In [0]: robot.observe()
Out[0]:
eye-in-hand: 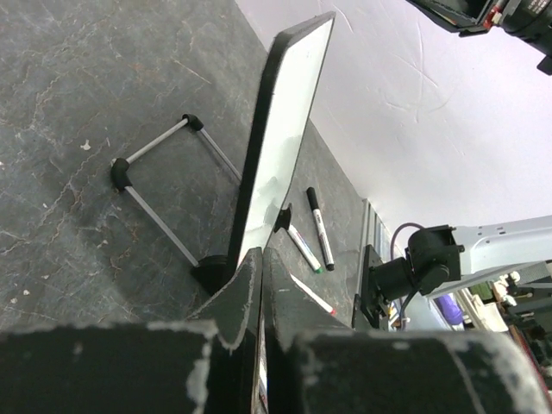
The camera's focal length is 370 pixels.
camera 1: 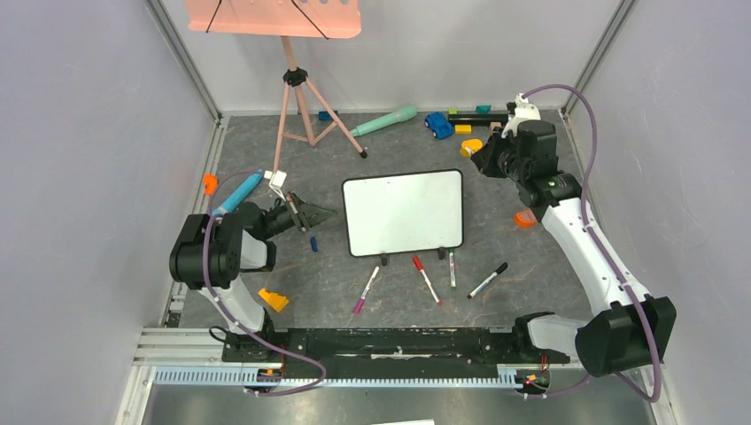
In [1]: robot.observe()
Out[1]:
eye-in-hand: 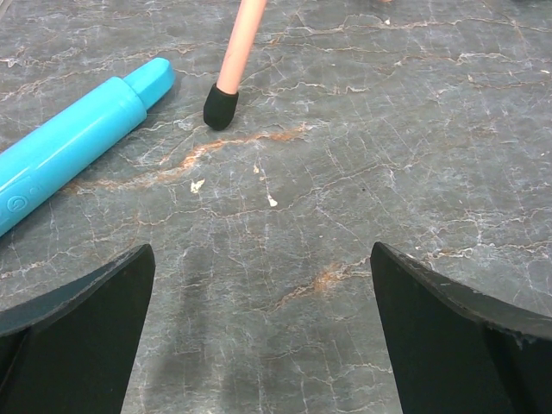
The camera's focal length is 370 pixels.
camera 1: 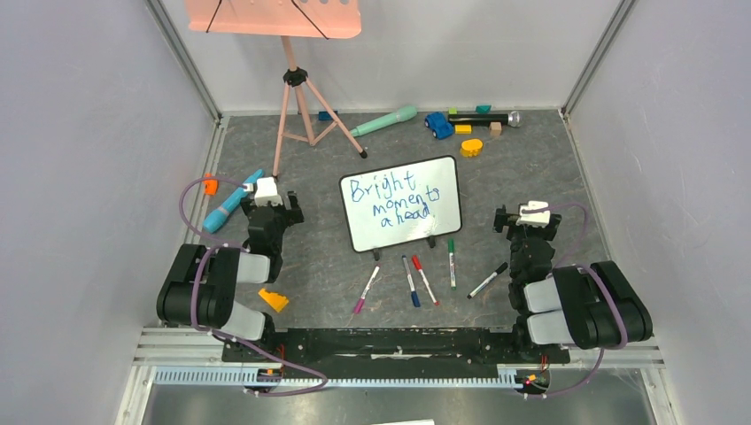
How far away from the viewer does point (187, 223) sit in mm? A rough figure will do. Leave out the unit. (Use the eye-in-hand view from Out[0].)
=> 323
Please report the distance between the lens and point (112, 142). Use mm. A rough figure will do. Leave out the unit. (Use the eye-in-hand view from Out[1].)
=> 228
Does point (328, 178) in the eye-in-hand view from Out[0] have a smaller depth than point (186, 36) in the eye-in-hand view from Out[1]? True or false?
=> False
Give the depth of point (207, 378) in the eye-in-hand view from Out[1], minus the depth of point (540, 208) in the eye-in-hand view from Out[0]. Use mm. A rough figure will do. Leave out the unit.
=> -647
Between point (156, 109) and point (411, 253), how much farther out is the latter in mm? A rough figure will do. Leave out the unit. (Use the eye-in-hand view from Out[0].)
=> 237
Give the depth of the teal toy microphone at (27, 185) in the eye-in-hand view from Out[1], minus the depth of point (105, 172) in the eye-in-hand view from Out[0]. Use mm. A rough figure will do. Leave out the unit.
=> -76
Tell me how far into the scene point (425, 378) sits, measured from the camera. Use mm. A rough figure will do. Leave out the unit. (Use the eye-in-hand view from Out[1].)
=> 107
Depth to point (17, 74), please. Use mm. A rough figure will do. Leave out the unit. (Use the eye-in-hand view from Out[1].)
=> 265
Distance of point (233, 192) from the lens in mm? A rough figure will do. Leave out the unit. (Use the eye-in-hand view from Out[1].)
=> 230
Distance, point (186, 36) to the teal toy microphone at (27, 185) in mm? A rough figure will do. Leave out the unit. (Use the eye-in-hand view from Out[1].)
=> 164
